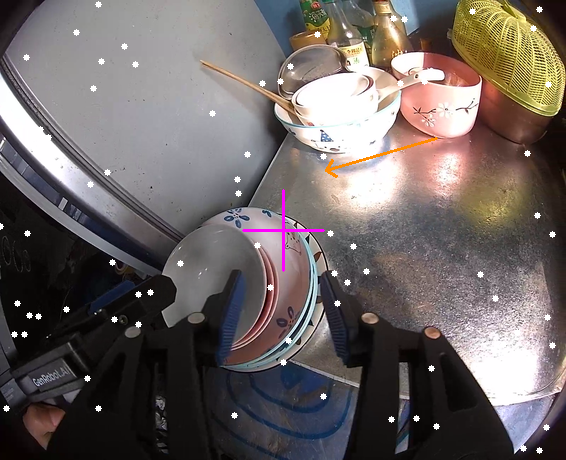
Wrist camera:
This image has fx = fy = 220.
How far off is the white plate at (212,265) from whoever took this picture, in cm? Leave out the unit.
18.1
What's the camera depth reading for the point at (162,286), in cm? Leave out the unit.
10.3
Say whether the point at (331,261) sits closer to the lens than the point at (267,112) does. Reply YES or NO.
YES.
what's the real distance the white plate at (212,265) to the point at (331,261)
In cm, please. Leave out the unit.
13.6
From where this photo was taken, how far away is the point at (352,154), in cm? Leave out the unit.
31.5
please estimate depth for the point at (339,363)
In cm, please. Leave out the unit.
18.3
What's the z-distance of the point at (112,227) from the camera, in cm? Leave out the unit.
22.1
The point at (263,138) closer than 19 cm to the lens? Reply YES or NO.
NO.
